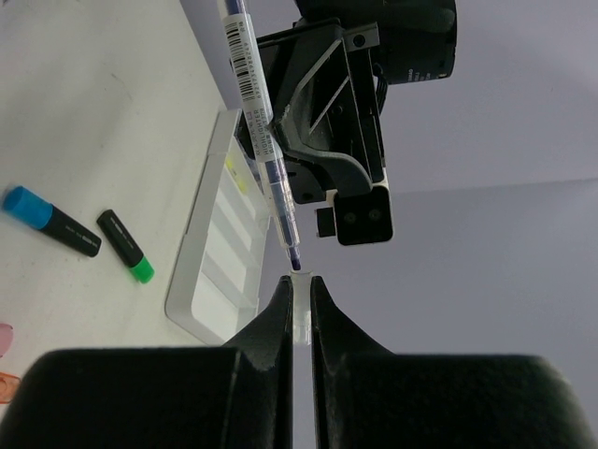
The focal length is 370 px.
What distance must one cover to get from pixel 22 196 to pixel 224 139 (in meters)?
0.430

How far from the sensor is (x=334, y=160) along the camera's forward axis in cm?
18.6

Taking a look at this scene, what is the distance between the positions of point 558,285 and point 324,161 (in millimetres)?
851

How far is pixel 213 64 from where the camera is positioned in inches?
29.77

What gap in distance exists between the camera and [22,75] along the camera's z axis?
0.332 metres

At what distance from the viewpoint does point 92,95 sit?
41.4 cm

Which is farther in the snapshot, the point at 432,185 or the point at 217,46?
the point at 432,185

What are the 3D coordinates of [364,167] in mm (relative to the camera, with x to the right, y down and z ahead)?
(36, -38, 226)

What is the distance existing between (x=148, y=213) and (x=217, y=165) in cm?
20.2

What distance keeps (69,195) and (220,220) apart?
0.335 m

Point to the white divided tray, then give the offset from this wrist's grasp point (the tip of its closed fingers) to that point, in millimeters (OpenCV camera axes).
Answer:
(216, 272), offset (-159, 58, 507)

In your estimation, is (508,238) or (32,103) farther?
(508,238)

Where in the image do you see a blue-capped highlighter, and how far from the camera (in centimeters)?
[49,221], 33.2 centimeters

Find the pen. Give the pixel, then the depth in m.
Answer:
(263, 140), 0.129 m

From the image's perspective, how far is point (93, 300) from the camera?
1.307 feet

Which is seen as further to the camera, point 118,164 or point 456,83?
point 456,83

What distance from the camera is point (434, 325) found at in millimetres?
802

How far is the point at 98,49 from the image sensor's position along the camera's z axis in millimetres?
427

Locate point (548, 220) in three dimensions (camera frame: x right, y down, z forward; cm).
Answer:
(60.8, -2.5, 91.2)

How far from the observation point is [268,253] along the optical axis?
3.259 feet
